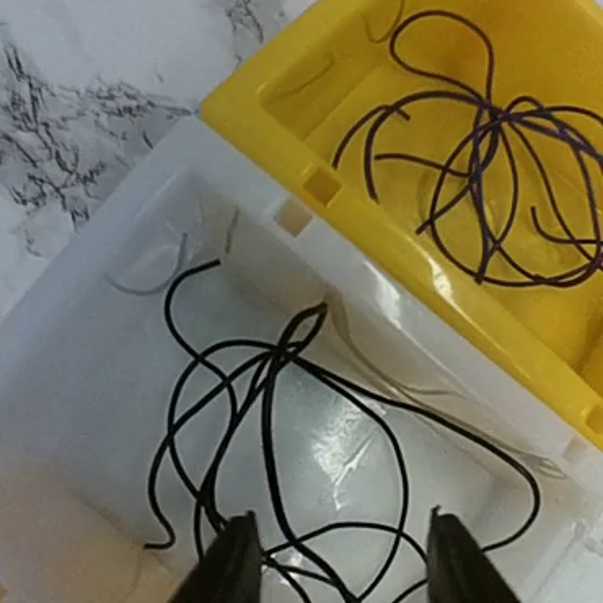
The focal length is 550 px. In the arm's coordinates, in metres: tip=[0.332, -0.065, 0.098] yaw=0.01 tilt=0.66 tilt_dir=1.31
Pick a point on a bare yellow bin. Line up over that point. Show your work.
Bare yellow bin: pixel (587, 349)
Spot straight below the gripper: (293, 462)
Gap right in the image ≈ 0.121 m
Gap up in the image ≈ 0.036 m
Image right, in the arm's axes = (cos(yaw), sin(yaw)) = (cos(0.01), sin(0.01)) = (1.000, 0.010)
Image up, in the arm's axes = (-sin(yaw), cos(yaw)) = (-0.010, 1.000)
Move = gap right × image right + gap up × image up = 0.121 × (1.000, 0.010) + 0.036 × (-0.010, 1.000) = (0.121, 0.037) m
Goal = tip + move = (0.332, -0.065) + (0.121, 0.037) = (0.453, -0.028) m
Length of the move = √(0.121² + 0.037²) = 0.127 m
Lined up before the move (within 0.02 m)? 0.127 ≥ 0.02, so no
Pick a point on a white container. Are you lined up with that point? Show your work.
White container: pixel (62, 538)
Spot straight below the gripper: (293, 462)
Gap right in the image ≈ -0.083 m
Gap up in the image ≈ -0.030 m
Image right, in the arm's axes = (cos(yaw), sin(yaw)) = (cos(0.01), sin(0.01)) = (1.000, 0.010)
Image up, in the arm's axes = (-sin(yaw), cos(yaw)) = (-0.010, 1.000)
Move = gap right × image right + gap up × image up = -0.083 × (1.000, 0.010) + (-0.030) × (-0.010, 1.000) = (-0.083, -0.031) m
Goal = tip + move = (0.332, -0.065) + (-0.083, -0.031) = (0.249, -0.096) m
Length of the move = √((-0.083)² + (-0.031)²) = 0.089 m
Lined up (within 0.02 m)? 0.089 ≥ 0.02, so no
